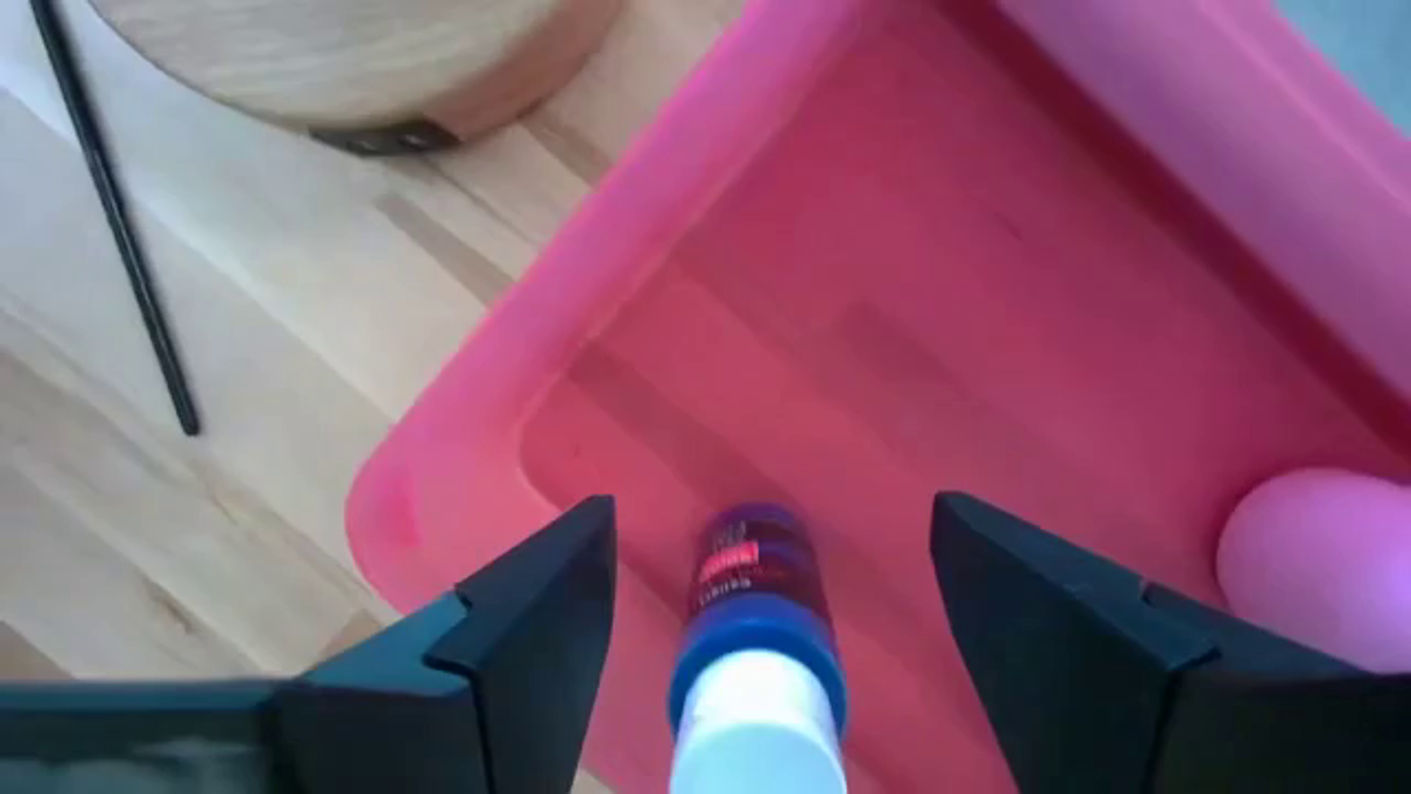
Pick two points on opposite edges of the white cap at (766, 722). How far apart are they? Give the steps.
Physical span ≈ 2.4 cm
Edges: (682, 722), (832, 722)
Span in pixels = 832 − 682 = 150 px
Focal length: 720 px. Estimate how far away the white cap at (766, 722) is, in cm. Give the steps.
Distance from the camera = focal length × physical span ÷ span in pixels = 720 × 2.4 ÷ 150 = 11.5 cm
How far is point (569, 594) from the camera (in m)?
0.078
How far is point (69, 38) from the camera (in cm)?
19.3
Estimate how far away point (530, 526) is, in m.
0.209
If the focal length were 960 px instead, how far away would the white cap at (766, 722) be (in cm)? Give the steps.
Distance from the camera = focal length × physical span ÷ span in pixels = 960 × 2.4 ÷ 150 = 15.4 cm
